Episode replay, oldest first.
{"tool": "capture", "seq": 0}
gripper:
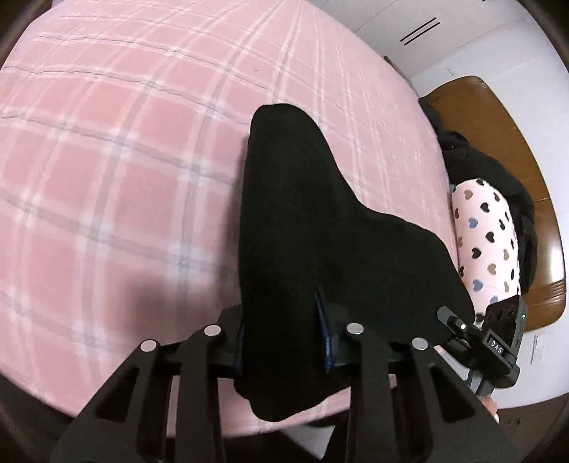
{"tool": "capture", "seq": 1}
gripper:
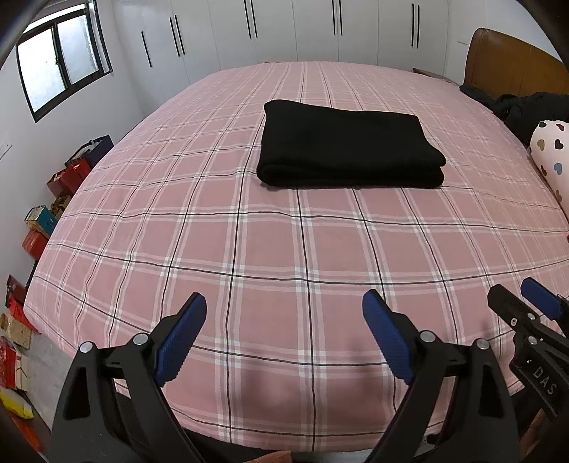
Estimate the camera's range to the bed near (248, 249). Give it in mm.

about 249mm

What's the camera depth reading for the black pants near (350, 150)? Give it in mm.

about 292mm

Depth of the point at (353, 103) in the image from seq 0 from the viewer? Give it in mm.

about 394mm

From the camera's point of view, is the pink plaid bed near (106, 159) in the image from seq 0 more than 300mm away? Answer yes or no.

no

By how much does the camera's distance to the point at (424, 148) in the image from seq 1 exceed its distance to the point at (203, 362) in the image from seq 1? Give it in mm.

about 121mm

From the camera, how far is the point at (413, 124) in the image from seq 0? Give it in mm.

about 674mm

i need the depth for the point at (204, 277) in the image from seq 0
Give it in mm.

about 153mm

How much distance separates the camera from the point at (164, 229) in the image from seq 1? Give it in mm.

about 279mm

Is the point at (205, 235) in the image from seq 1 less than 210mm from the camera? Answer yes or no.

no

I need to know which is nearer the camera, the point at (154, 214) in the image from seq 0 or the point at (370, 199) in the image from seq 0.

the point at (154, 214) in the image from seq 0

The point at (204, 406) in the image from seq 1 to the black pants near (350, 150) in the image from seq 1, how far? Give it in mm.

about 353mm

